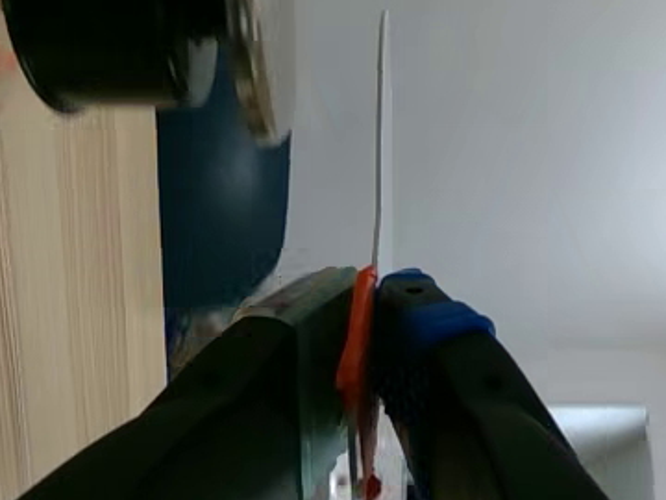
**Question:** Distance between the surface at 211,193 and the surface at 124,212 please
Measure in meters. Digits only.
**Answer:** 0.116

**Question:** Depth to the surface at 587,17, please. Measure in meters. Digits only.
**Answer:** 1.193

**Question:** Estimate the real-world distance between the surface at 348,130 and the surface at 587,17. Measure in meters. Digits only.
**Answer:** 0.546

**Question:** I want to know how far the surface at 348,130 is from the camera. Measure in meters. Digits only.
**Answer:** 1.539

**Question:** From the surface at 41,447, how far is the surface at 248,30 in meters? Digits only.
**Answer:** 0.324

**Question:** Depth ordering question: the surface at 478,217 in front of the surface at 248,30 relative to the camera? Reply YES or NO.
**Answer:** NO

**Question:** camera to the surface at 211,193 distance pls
Measure in meters. Digits only.
**Answer:** 0.590

**Question:** Find the depth of the surface at 124,212. Measure in meters. Digits only.
**Answer:** 0.483

